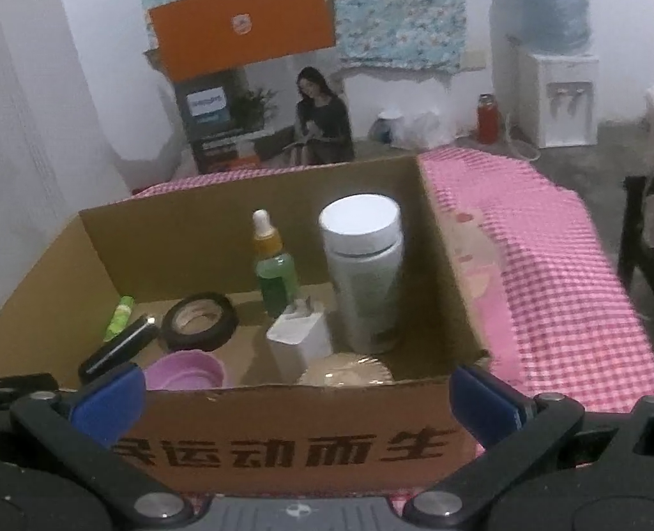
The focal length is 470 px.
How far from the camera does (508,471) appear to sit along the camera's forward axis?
6.4 centimetres

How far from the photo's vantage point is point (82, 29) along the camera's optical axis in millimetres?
1162

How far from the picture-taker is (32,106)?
3.975ft

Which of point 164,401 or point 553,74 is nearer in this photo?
point 164,401

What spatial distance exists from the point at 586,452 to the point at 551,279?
1.002 ft

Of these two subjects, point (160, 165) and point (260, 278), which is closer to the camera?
point (260, 278)

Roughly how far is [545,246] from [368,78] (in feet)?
4.801

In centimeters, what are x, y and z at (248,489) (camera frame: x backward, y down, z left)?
(-25.4, 13.0, 4.4)

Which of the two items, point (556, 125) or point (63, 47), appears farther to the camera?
point (556, 125)

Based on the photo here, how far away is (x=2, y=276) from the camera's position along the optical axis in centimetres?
115.2

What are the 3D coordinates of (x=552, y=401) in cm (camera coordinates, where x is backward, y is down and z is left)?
(-8.6, 2.7, -4.5)

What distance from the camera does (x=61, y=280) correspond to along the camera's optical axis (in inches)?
13.38

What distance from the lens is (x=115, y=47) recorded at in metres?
1.359

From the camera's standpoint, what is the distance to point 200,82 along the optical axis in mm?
1077

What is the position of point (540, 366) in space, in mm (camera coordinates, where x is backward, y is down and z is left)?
(-307, 71, -150)

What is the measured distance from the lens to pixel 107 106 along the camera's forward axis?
1322 millimetres

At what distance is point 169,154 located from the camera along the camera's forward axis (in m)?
1.725

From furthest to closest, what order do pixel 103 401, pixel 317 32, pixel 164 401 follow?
pixel 317 32, pixel 164 401, pixel 103 401

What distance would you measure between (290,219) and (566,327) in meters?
0.229

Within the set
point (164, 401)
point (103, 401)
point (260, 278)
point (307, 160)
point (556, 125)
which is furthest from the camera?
point (556, 125)

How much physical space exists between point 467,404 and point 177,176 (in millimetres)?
1528

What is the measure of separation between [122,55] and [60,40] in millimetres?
310

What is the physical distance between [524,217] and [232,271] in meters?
0.273
